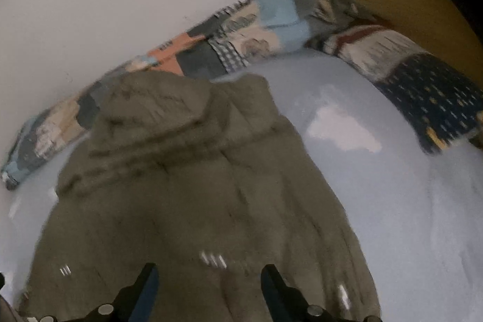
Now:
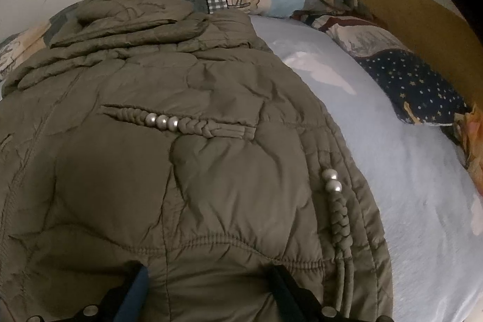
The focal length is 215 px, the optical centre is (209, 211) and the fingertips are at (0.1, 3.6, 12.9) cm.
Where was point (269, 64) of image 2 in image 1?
[294, 165]
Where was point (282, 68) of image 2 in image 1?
[305, 168]
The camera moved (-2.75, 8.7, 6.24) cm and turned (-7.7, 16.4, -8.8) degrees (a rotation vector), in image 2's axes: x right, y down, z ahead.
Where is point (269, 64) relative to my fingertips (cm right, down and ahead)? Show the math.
Match in image 1: (294, 165)
Lens distortion: too large to triangulate
Estimated depth ≈ 20.5 cm
Right of the camera ≈ 7.2 cm
Down from the camera ≈ -17.5 cm
Offset = (right, down, depth) − fingertips = (7.2, -17.5, 20.5) − (0.1, 3.6, 12.9) = (7.1, -21.1, 7.6) cm
Between the fingers? no
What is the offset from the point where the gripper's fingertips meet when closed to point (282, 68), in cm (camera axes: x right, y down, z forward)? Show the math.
Match in image 1: (305, 168)
Lens distortion: too large to triangulate
Estimated depth ≈ 20.2 cm
Right of the camera ≈ 8.7 cm
Down from the camera ≈ -16.8 cm
Offset = (right, down, depth) − fingertips = (8.7, -16.8, 20.2) − (0.1, 3.6, 12.9) = (8.6, -20.4, 7.3) cm
Between the fingers? no
